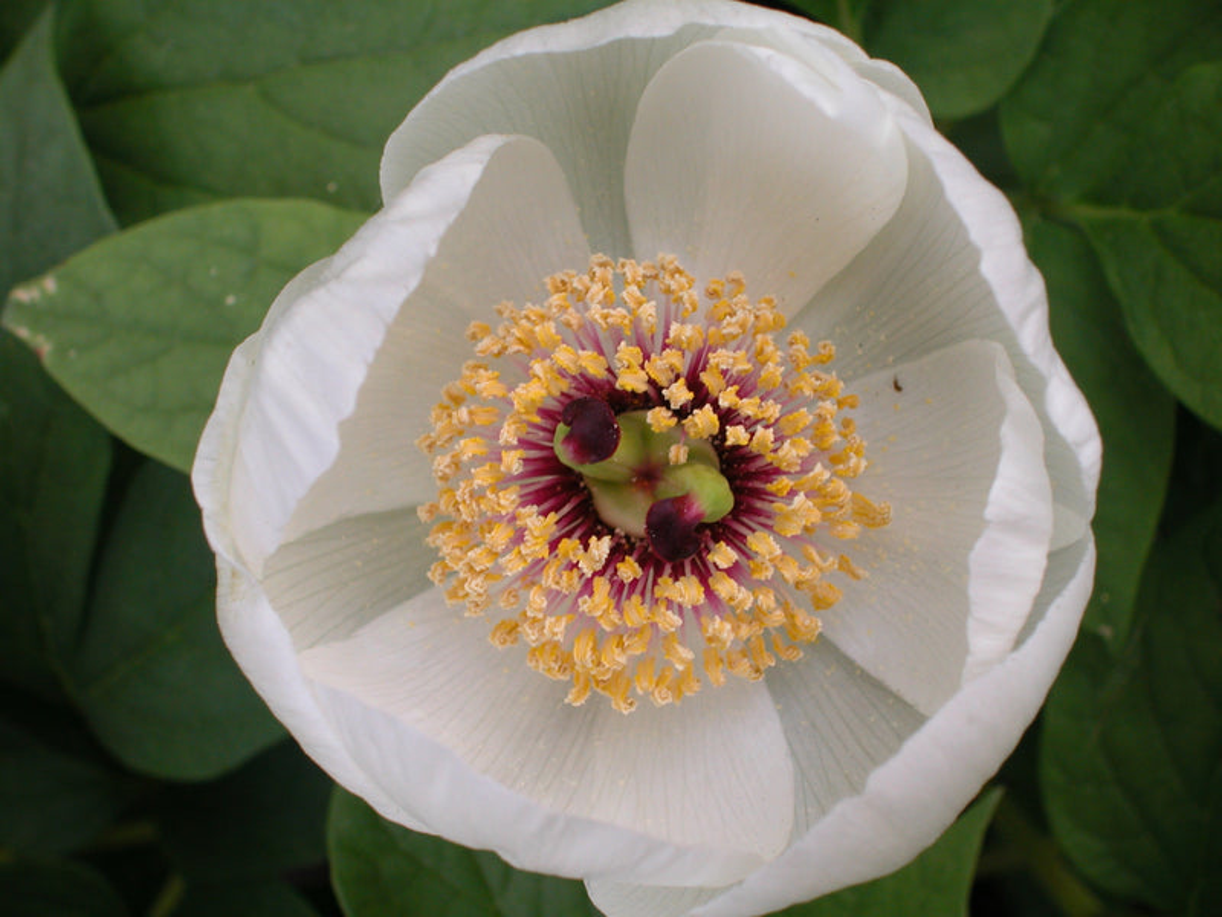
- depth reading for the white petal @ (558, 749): 17.4 cm.
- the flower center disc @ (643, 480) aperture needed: 4.0 cm.
